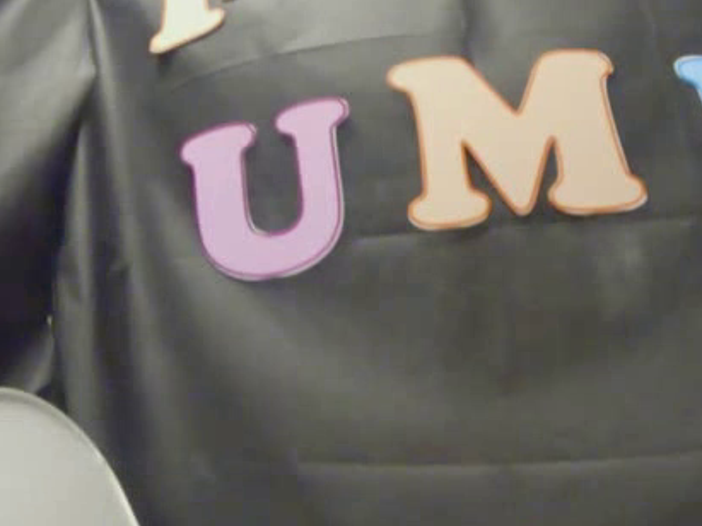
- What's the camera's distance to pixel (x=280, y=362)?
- 78.4 centimetres
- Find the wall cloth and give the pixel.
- (x=482, y=393)
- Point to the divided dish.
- not in this picture
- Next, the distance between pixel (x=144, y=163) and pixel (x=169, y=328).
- 37.2 centimetres
